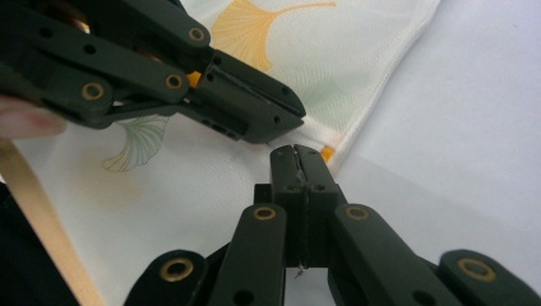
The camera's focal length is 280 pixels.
### What distance separates point <322, 68> from the camera?
12.8 centimetres

### From the camera's point of view, is point <246, 244> more than 8.7 centimetres away? (Y/N)
N

### Compute the depth of point <295, 14> in camera coordinates.
14.3 centimetres

### Report the point-to-point distance between point <246, 244> and point <295, 14>.
12.6 centimetres

### What distance separates point <467, 142> from the camera?
9.9 centimetres

### How far does point <14, 241> lie from the point of view of this shot?
25.4 centimetres

### Please compute the straight-line distance between point <470, 218> and point <322, 68>.
8.3 centimetres

